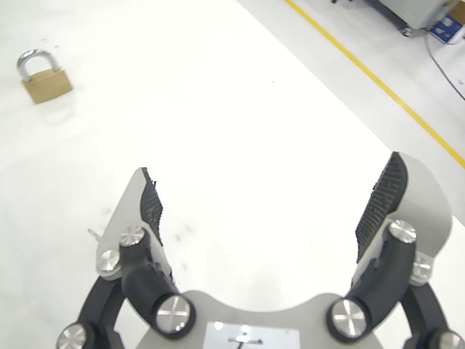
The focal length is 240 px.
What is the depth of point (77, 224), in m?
0.22
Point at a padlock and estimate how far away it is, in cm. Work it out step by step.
Pixel: (45, 85)
Opposite edges: (31, 50), (53, 99)
Size in the image = sqrt((53 - 31)^2 + (99 - 50)^2) = 54 px
True size ≈ 5.8 cm
Depth = focal length * true size / size in the image = 240 * 5.8 / 54 = 25.8 cm
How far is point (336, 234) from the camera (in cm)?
29.3
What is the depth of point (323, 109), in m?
0.40
